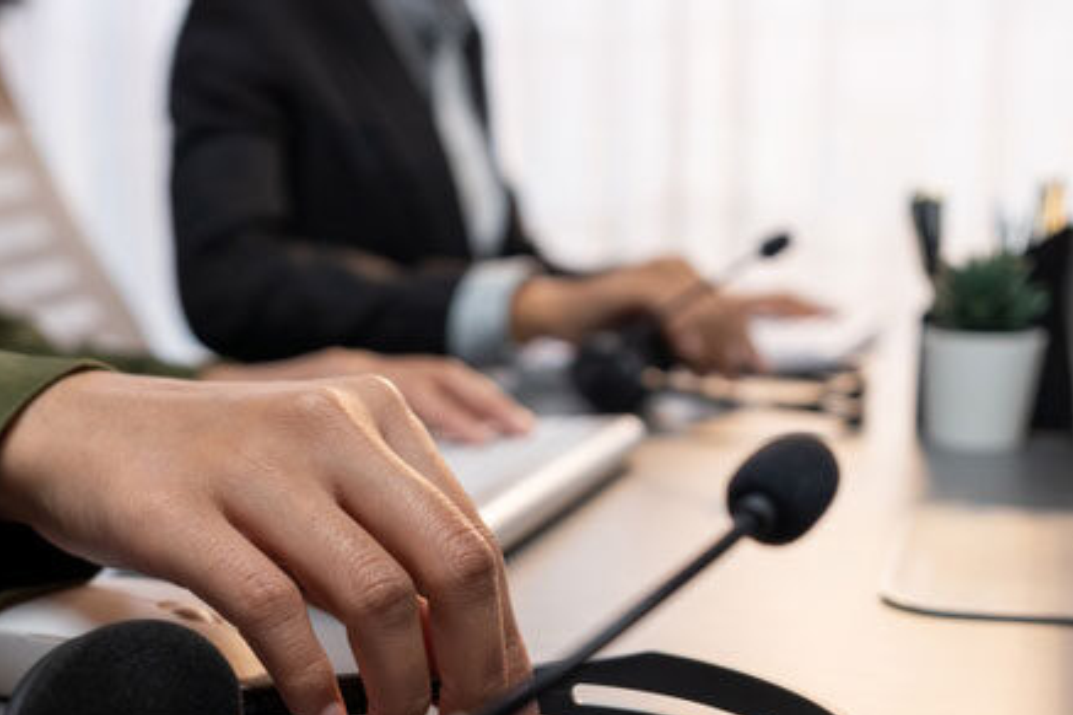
<question>Compute the depth of the keyboard in camera coordinates.</question>
<answer>approx. 94.9 centimeters</answer>
